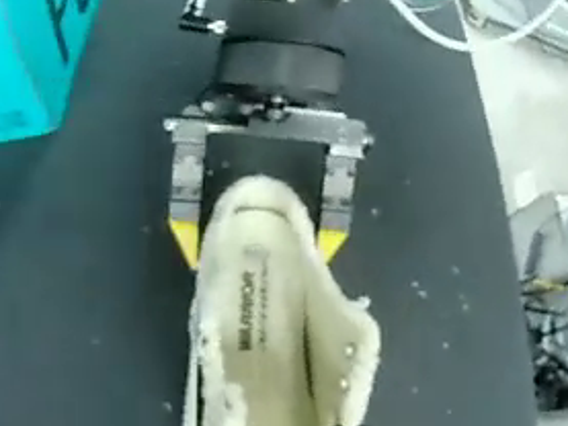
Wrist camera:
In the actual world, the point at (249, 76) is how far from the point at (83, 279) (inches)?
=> 7.1 in
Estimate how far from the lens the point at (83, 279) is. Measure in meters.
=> I'd say 0.287 m.
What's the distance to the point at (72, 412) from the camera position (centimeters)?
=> About 24.9 cm.
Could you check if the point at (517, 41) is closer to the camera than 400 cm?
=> yes
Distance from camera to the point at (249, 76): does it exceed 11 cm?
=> yes
